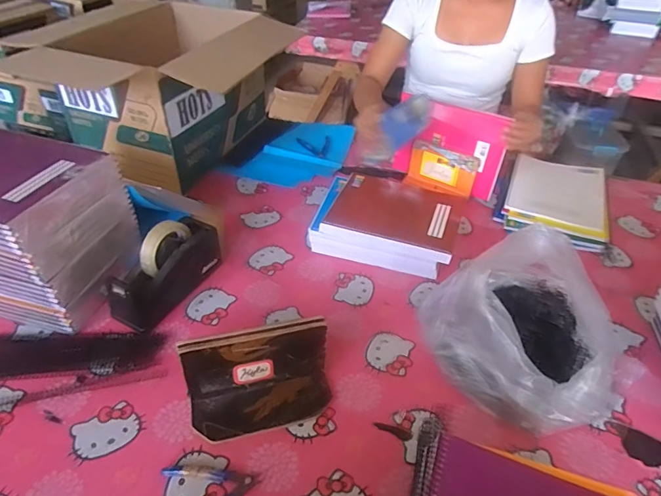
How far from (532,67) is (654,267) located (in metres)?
0.590

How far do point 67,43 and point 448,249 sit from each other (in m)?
0.971

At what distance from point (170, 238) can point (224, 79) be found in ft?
1.629

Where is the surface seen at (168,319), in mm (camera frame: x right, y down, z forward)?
(-277, 122, 775)

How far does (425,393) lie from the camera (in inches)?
27.06

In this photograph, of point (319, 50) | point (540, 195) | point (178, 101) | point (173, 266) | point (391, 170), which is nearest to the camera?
point (173, 266)

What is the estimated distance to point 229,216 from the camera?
1.023 meters

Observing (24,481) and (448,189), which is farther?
(448,189)

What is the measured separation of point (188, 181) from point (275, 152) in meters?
0.255

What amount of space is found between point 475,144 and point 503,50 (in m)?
0.313

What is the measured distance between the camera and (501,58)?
117.8cm

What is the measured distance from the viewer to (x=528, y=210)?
40.33 inches

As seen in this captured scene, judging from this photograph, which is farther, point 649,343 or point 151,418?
point 649,343

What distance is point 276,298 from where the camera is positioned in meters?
0.837

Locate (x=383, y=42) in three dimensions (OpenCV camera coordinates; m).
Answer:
(0.140, -0.546, 1.204)

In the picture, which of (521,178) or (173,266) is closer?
(173,266)

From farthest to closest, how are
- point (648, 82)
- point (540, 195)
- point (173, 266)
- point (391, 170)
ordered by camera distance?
point (648, 82) > point (391, 170) > point (540, 195) > point (173, 266)

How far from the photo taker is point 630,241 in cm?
102.7

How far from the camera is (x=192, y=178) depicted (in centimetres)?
111.2

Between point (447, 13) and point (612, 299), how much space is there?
78.2cm

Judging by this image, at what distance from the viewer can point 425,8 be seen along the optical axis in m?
1.159

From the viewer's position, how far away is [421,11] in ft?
3.814

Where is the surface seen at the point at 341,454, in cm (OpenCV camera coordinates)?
(1.5, 28.0, 61.6)
